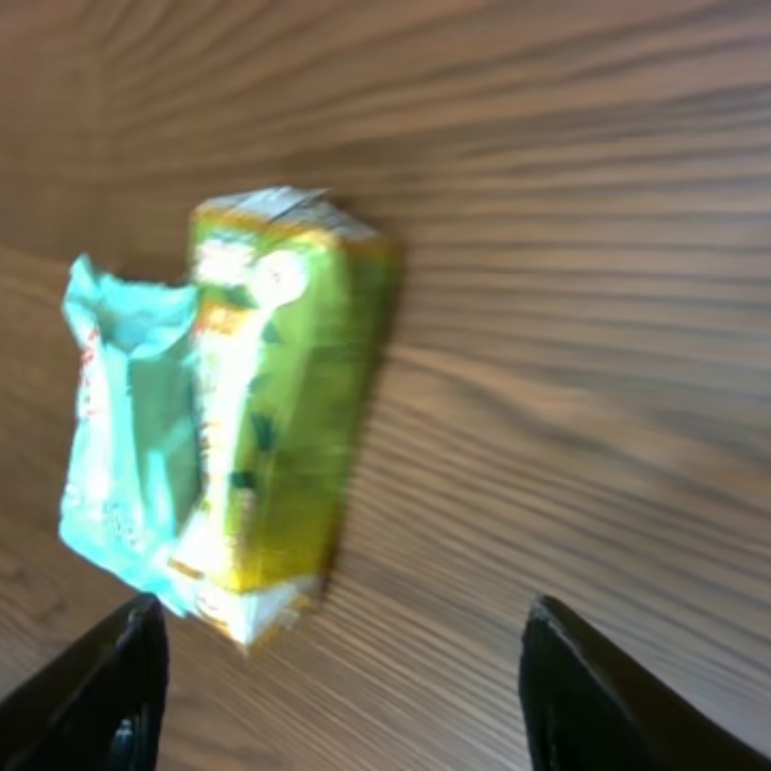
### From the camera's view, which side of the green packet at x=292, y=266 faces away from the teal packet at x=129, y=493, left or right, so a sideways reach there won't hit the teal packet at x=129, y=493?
right

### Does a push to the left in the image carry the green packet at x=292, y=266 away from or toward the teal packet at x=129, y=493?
toward

